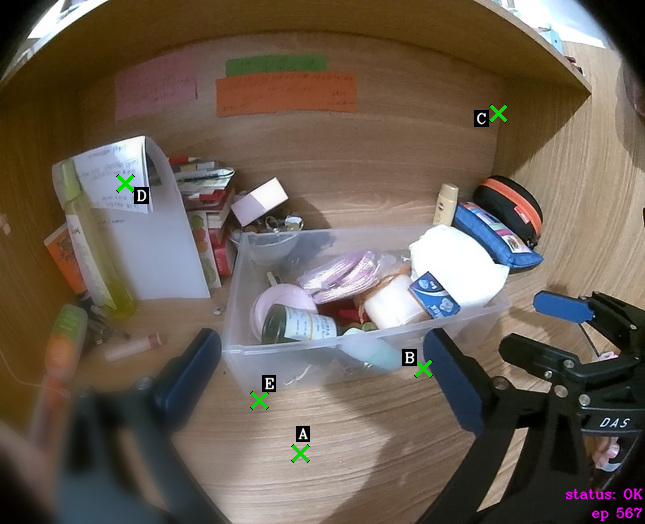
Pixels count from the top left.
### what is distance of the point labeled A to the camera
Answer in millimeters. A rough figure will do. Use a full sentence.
Measured from the camera, the point labeled A is 151 mm away.

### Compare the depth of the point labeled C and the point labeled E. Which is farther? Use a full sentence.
Given the point labeled C and the point labeled E, the farther one from the lens is the point labeled C.

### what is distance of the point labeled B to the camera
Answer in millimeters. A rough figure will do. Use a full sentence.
The point labeled B sits 216 mm from the camera.

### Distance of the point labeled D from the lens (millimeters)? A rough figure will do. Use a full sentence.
From the lens, the point labeled D is about 163 mm away.

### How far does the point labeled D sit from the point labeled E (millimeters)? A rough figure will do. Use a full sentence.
The 3D distance between the point labeled E and the point labeled D comes to 230 mm.

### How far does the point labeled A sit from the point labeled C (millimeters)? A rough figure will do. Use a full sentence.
A string stretched from the point labeled C to the point labeled A would measure 619 mm.

